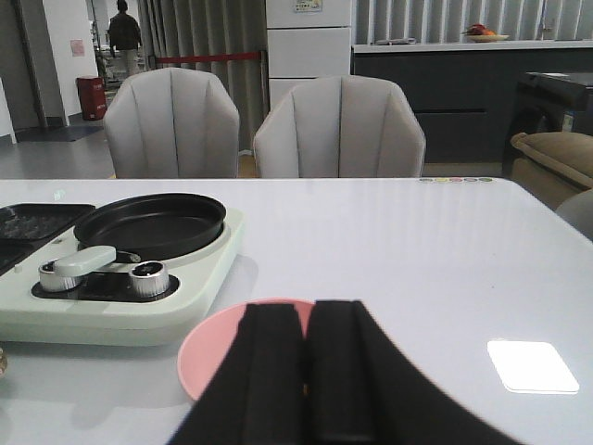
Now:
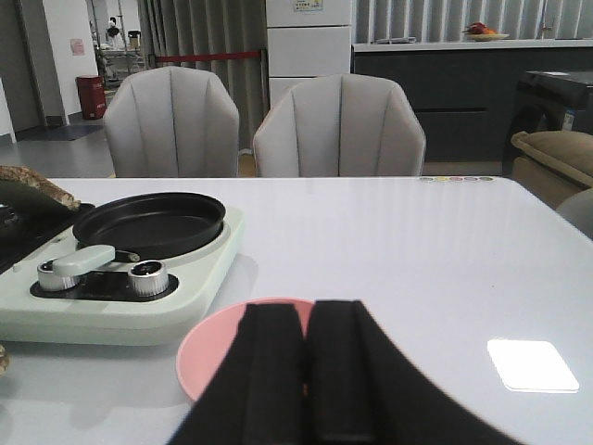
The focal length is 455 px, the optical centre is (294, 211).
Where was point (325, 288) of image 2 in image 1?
[325, 288]
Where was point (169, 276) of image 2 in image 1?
[169, 277]
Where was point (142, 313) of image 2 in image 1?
[143, 314]
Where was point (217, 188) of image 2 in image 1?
[217, 189]
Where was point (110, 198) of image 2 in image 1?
[111, 199]
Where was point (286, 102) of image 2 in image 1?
[286, 103]
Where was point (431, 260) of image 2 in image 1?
[431, 261]
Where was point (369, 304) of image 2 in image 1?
[368, 304]
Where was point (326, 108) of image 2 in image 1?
[326, 109]
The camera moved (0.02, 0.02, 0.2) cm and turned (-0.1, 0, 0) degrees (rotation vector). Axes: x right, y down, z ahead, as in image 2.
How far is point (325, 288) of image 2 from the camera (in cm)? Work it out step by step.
In image 1: (325, 288)
Lens distortion: small
With the camera's turn undone = (325, 288) rotated by (0.1, 0, 0) degrees = (325, 287)
Disparity in y = 287 - 288 = -1 px, too small to triangulate
Estimated depth ≈ 51.6 cm
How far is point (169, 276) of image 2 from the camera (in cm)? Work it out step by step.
In image 1: (169, 277)
Lens distortion: small
With the camera's turn undone = (169, 277) rotated by (0.1, 0, 0) degrees = (169, 276)
Disparity in x = 169 - 169 = 0 px, too small to triangulate
Estimated depth ≈ 42.2 cm
